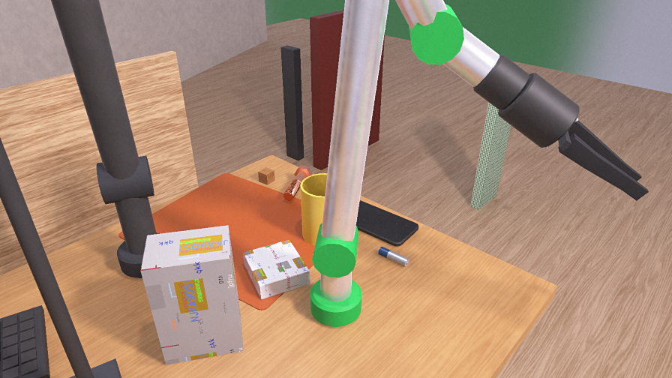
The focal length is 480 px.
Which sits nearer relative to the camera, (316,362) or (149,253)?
(149,253)

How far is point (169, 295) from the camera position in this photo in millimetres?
536

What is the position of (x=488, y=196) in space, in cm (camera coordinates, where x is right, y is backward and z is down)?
(83.3, -261.2, 3.9)

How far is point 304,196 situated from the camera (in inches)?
29.73

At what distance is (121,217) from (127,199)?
3.6 cm

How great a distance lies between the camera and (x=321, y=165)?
2.93 meters

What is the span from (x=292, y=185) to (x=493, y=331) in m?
0.45

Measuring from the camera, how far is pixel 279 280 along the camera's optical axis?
68.2 centimetres

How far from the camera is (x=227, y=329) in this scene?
22.93 inches

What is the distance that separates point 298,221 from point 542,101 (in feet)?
1.57

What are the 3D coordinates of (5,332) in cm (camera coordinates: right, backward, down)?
(-42.2, -61.1, 18.3)

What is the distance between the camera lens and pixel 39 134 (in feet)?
3.41

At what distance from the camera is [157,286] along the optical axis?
1.729 feet

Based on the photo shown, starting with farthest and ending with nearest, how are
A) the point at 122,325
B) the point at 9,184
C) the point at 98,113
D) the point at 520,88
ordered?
the point at 122,325, the point at 98,113, the point at 520,88, the point at 9,184

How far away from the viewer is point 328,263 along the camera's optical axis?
591 mm

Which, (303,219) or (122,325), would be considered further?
(303,219)

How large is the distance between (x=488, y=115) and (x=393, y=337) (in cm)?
190.8
